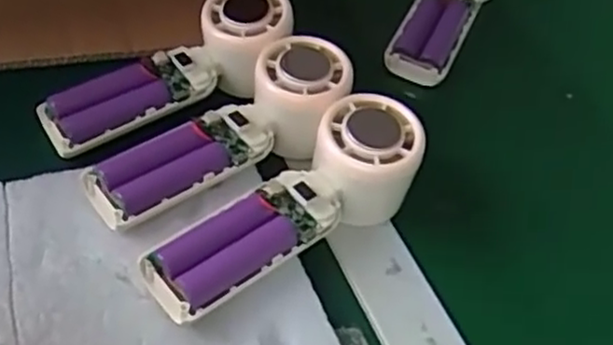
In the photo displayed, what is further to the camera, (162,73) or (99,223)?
(162,73)

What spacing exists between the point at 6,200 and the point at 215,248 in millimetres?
120

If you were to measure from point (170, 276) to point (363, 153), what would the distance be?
118 mm

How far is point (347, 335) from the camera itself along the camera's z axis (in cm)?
36.5

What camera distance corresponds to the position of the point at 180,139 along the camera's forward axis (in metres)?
0.39

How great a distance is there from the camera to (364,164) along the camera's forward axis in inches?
14.68

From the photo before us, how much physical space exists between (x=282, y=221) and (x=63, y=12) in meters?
0.25

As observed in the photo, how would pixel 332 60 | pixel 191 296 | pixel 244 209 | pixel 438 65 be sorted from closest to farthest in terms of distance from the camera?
pixel 191 296, pixel 244 209, pixel 332 60, pixel 438 65

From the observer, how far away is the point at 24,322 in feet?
1.08

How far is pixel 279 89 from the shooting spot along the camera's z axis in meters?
0.40

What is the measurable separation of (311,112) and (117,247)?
130mm

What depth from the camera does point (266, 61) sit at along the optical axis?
0.41m

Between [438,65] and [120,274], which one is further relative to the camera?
[438,65]

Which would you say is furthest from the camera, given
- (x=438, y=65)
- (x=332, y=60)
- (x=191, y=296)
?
(x=438, y=65)

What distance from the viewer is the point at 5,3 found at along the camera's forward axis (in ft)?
1.59

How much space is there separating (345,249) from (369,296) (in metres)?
0.03

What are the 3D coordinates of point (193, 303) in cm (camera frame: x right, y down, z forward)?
(-5.3, 6.1, 33.3)

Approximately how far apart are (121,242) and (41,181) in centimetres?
6.1

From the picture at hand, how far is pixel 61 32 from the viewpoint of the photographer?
0.47 m

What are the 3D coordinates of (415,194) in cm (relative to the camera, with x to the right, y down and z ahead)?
(8.3, 1.6, 56.0)

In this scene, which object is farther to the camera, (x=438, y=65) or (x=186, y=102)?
(x=438, y=65)

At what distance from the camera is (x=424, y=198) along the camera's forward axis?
554 millimetres

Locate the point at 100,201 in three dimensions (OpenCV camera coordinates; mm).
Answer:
(-111, 16, 374)
